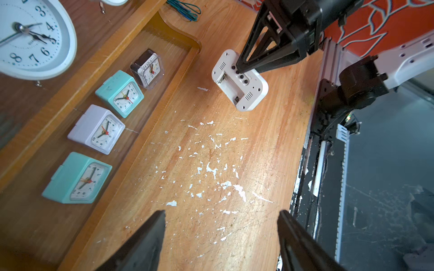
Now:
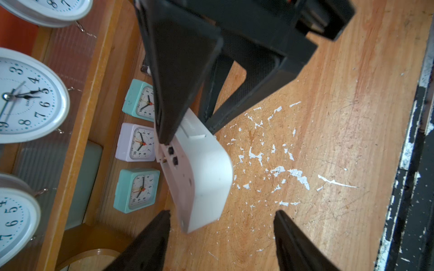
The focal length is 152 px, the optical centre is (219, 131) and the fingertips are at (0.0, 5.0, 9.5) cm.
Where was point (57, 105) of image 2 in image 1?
[55, 58]
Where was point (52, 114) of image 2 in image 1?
[46, 64]
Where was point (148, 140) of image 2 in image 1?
[110, 131]
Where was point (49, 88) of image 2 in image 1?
[57, 40]
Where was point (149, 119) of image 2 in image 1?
[119, 112]
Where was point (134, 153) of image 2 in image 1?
[93, 139]
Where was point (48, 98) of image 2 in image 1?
[51, 48]
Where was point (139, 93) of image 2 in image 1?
[123, 84]
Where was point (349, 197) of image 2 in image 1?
[268, 209]
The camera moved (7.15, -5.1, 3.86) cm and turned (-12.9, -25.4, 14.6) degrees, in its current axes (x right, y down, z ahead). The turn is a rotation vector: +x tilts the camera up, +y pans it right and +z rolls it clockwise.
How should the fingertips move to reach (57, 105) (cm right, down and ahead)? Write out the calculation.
Same point in image 1: (55, 58)
Lens distortion: small
With the camera's turn undone = (55, 58) rotated by (12.9, 25.4, -14.6) degrees = (138, 70)
Shift in x = 138 - 57 = 81 px
Pixels from centre = 138 - 219 = -81 px
Depth = (focal length * move right - pixels from centre * move ahead) / shift = (152 * 7.15 - (-81) * 3.86) / 81 = (1086.8 - (-312.66)) / 81 = 1399.46 / 81 = 17.3 cm
Right of the camera: about -18.5 cm
Down from the camera: about -2.7 cm
From the fingertips = (right, down, depth) - fingertips = (-18.5, -2.7, 17.3) - (0.0, 5.0, 9.5) = (-18.5, -7.7, 7.8) cm
Between the fingers? no
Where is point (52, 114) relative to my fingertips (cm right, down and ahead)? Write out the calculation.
Same point in image 1: (46, 64)
Lens distortion: small
With the camera's turn undone = (46, 64) rotated by (12.9, 25.4, -14.6) degrees = (135, 77)
Shift in x = 135 - 52 = 83 px
Pixels from centre = 135 - 219 = -84 px
Depth = (focal length * move right - pixels from centre * move ahead) / shift = (152 * 7.15 - (-84) * 3.86) / 83 = (1086.8 - (-324.24)) / 83 = 1411.04 / 83 = 17.0 cm
Right of the camera = (x - centre x) * depth / focal length = (52 - 219) * 17.0 / 152 = -18.7 cm
Down from the camera = (y - centre y) * depth / focal length = (114 - 131) * 17.0 / 152 = -1.9 cm
From the fingertips = (right, down, depth) - fingertips = (-18.7, -1.9, 17.0) - (0.0, 5.0, 9.5) = (-18.7, -6.9, 7.5) cm
Between the fingers? no
